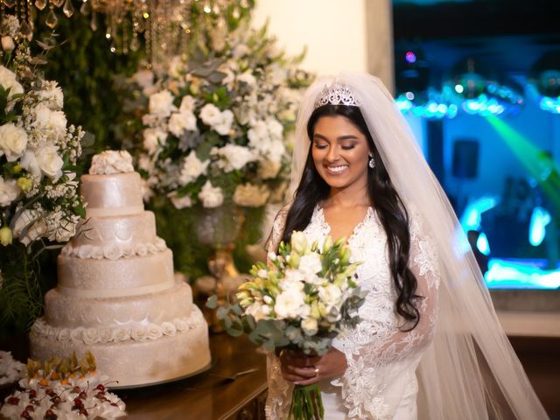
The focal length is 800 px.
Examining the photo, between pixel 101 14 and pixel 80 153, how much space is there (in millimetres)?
2652

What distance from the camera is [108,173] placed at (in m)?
3.53

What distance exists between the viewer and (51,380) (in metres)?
3.04

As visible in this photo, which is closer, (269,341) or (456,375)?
(269,341)

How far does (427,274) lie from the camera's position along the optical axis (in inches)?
112

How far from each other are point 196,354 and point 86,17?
8.12 feet

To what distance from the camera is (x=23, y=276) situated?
3127mm

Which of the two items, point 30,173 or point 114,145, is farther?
point 114,145

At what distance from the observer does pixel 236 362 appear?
3883 millimetres

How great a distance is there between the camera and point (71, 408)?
2.87m

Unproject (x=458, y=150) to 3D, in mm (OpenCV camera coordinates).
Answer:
(1148, -387, 5188)

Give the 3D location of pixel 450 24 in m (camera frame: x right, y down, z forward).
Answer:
(1.09, -1.18, 5.13)

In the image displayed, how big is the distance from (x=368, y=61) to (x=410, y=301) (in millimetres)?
2601

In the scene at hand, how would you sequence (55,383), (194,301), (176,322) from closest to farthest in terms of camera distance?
(55,383) → (176,322) → (194,301)

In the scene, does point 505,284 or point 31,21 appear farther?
point 505,284

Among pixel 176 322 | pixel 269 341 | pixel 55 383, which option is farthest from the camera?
pixel 176 322

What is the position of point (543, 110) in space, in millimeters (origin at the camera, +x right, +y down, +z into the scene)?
(1657, -624, 5051)

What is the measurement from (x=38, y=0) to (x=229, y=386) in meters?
1.94

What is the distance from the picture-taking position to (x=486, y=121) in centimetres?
514

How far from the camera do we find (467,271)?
309 cm

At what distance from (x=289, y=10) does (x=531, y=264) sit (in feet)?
7.41

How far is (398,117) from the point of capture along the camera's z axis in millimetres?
2994

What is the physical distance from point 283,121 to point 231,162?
0.46m
